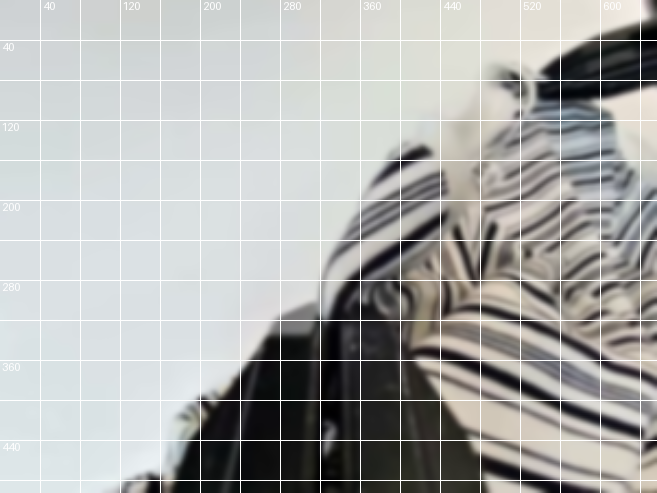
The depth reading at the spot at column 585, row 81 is 10.6 inches.
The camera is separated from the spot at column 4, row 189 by 9.1 inches.
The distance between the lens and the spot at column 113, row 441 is 6.1 inches.
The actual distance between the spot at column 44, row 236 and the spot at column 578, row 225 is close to 11.2 inches.
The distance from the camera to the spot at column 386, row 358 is 2.7 inches.
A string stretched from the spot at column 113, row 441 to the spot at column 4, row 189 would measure 6.0 inches.
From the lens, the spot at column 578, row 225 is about 9.7 inches away.
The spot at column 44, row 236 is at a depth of 8.5 inches.
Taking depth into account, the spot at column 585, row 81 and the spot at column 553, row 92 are 0.7 inches apart.
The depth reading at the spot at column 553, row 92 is 10.9 inches.
